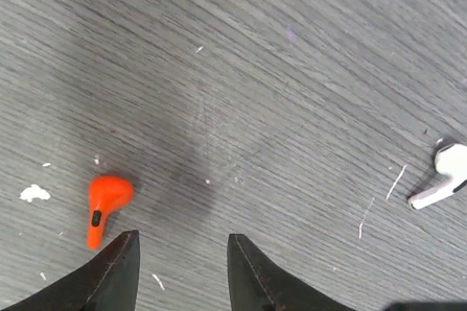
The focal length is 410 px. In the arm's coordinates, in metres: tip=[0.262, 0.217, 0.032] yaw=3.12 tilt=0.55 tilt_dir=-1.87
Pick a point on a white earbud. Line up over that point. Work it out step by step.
White earbud: at (458, 162)
Going straight down, the gripper lands at: (174, 217)
Gap right in the image: about 0.121 m
Gap up in the image: about 0.021 m
Image right, in the arm's axes = (cos(yaw), sin(yaw)) = (cos(3.12), sin(3.12)) = (-1.000, 0.022)
Image up, in the arm's axes = (-sin(yaw), cos(yaw)) = (-0.022, -1.000)
Move = gap right * image right + gap up * image up = 0.121 * (-1.000, 0.022) + 0.021 * (-0.022, -1.000) = (-0.121, -0.018) m
Goal = tip + move = (0.262, 0.217) + (-0.121, -0.018) = (0.141, 0.199) m
Length of the move = sqrt((-0.121)^2 + (-0.018)^2) = 0.122 m
Lined up before moving (within 0.02 m)? 0.122 >= 0.02, so no
